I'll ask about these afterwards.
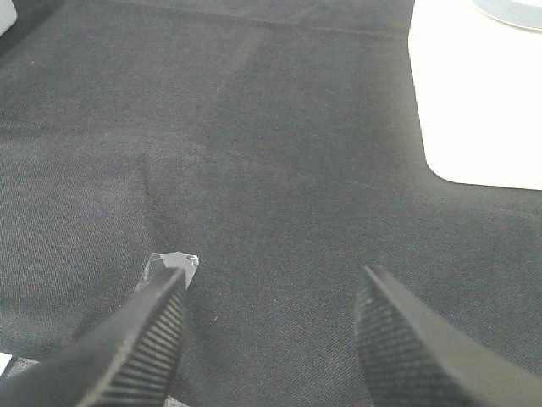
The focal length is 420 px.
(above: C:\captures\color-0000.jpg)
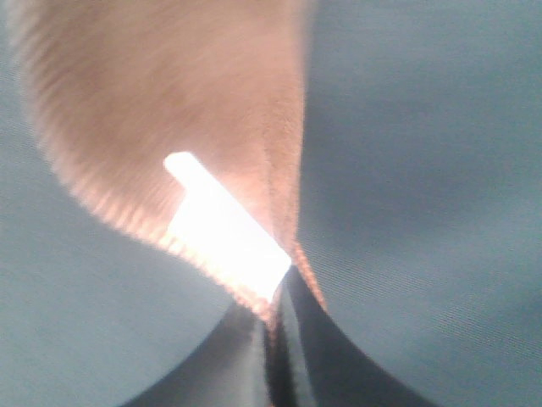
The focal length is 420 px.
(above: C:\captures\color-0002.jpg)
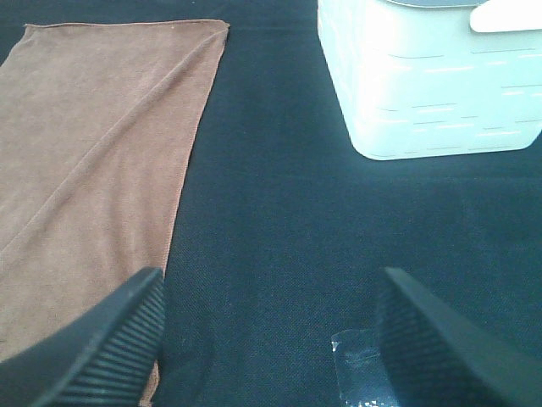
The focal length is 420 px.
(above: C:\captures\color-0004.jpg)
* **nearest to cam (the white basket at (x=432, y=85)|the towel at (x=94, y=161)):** white basket
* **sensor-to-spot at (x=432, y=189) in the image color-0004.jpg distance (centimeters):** 45.0
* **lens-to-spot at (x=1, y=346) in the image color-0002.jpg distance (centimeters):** 28.4
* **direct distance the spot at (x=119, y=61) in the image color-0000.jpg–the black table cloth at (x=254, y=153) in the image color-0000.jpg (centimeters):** 20.9
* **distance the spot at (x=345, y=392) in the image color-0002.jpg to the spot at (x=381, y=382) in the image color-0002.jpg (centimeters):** 0.7
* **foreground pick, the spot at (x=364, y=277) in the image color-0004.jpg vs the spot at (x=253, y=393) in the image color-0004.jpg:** spot at (x=253, y=393) in the image color-0004.jpg
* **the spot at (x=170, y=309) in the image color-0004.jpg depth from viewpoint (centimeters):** 37.1
